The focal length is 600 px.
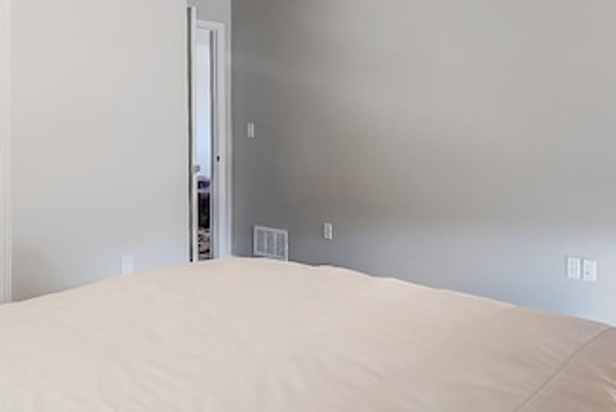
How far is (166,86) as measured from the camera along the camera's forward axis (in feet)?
12.6

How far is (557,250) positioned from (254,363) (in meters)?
2.44

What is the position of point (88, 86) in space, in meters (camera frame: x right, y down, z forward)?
(-1.20, -0.67, 3.50)

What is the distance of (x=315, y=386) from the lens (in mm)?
1219

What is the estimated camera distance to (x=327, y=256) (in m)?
4.47

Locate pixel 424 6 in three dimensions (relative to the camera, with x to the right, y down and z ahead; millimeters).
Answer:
(755, -1284, 3741)

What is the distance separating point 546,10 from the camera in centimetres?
318

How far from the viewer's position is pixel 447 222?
376cm

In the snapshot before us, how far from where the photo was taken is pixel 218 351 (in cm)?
143

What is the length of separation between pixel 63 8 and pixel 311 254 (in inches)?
90.5

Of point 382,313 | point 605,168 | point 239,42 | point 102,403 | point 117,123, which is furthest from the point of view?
point 239,42

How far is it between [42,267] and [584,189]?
2940 millimetres

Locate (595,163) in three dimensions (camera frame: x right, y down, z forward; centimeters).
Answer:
(156, -23, 307)

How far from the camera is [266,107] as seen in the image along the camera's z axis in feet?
15.8

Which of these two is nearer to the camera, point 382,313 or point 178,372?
point 178,372

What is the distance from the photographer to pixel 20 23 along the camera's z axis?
3.24 m

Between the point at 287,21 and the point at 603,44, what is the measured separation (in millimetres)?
2406

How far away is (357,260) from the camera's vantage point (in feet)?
14.0

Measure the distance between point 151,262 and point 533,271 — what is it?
7.58ft

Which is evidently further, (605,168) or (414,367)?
(605,168)

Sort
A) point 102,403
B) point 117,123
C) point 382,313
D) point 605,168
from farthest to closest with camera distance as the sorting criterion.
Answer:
point 117,123 → point 605,168 → point 382,313 → point 102,403

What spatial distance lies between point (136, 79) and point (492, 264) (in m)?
2.41

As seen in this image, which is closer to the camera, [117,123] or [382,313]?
[382,313]
